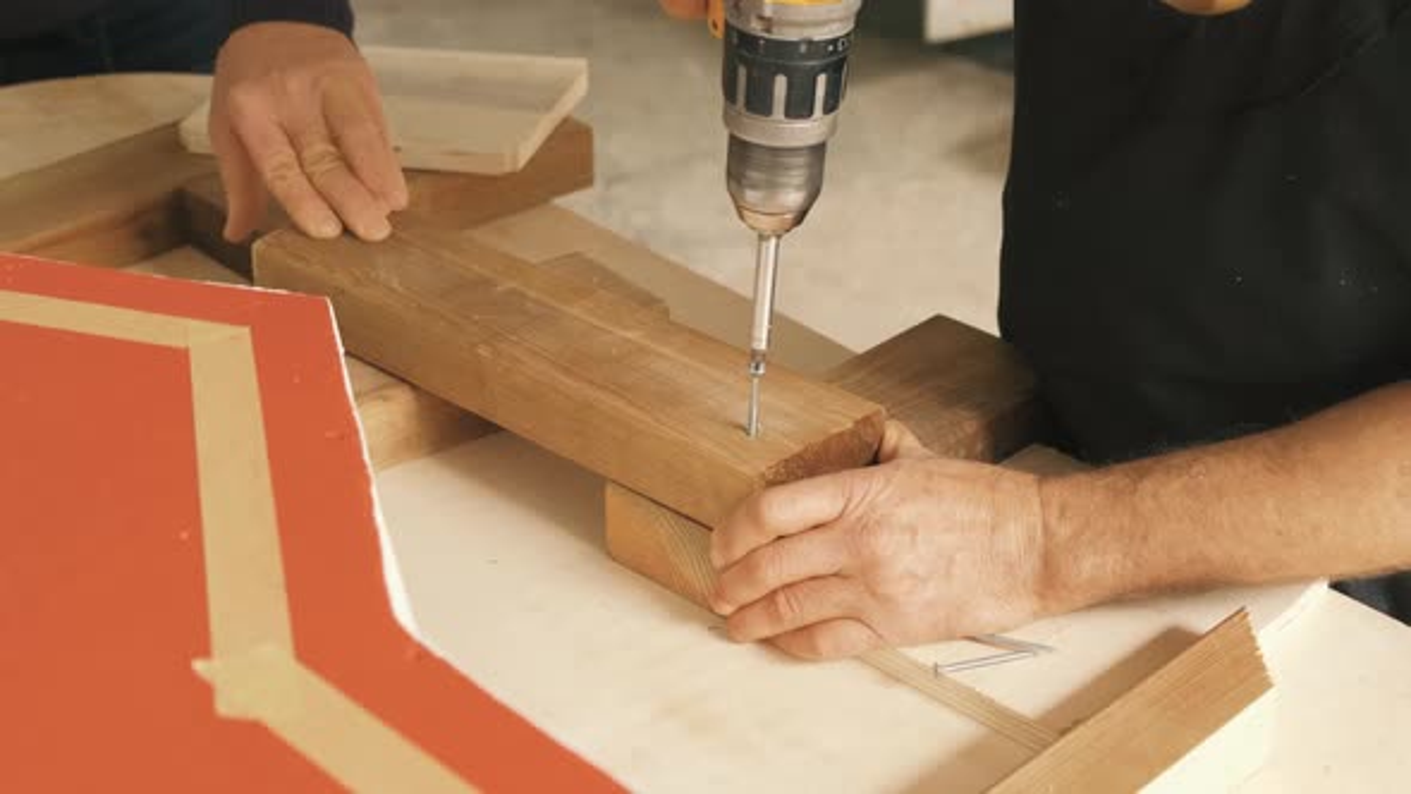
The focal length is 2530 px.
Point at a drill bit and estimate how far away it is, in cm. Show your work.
Position in the image: (761, 326)
Opposite edges: (752, 436), (771, 235)
Size in pixels = √((771 - 752)² + (436 - 235)²) = 202 px
Physical size ≈ 9.1 cm
Depth = focal length × physical size / size in pixels = 2530 × 9.1 / 202 = 114.0 cm
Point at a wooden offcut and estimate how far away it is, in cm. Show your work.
Position in the image: (572, 367)
Opposite edges: (257, 247), (864, 462)
Size in pixels = √((864 - 257)² + (462 - 247)²) = 644 px
Physical size ≈ 31.2 cm
Depth = focal length × physical size / size in pixels = 2530 × 31.2 / 644 = 122.6 cm
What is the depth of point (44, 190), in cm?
147.2
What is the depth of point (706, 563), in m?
1.164
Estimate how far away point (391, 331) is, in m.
1.279
